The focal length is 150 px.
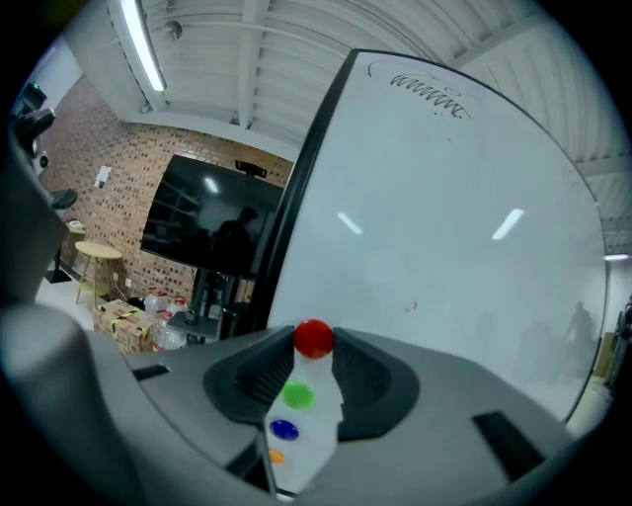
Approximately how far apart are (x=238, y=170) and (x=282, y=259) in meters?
1.27

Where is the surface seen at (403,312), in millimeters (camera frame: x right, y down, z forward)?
(64, 45, 93)

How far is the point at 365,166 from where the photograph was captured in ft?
0.38

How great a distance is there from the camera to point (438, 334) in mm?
84

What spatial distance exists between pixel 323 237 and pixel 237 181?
1.05 metres

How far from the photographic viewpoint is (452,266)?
90mm

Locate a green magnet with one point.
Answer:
(298,396)

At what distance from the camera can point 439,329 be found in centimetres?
8.4

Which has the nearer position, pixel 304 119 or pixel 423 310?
pixel 423 310

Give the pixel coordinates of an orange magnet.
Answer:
(275, 458)

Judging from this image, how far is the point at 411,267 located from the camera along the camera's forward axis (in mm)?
97

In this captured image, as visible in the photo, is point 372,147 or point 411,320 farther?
point 372,147

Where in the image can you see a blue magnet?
[283,430]

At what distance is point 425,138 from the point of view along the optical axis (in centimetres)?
11.0

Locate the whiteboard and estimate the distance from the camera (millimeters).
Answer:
(444,228), 96 millimeters

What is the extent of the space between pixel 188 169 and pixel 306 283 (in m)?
1.21

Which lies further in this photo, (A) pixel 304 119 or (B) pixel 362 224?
(A) pixel 304 119

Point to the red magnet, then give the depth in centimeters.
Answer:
(314, 339), 10.1 centimeters

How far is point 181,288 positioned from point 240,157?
1701 mm

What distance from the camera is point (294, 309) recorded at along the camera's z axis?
0.350 ft

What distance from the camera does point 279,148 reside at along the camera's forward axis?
1.78m

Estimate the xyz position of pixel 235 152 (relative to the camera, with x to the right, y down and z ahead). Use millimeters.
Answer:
(-1001, -1235, 1556)
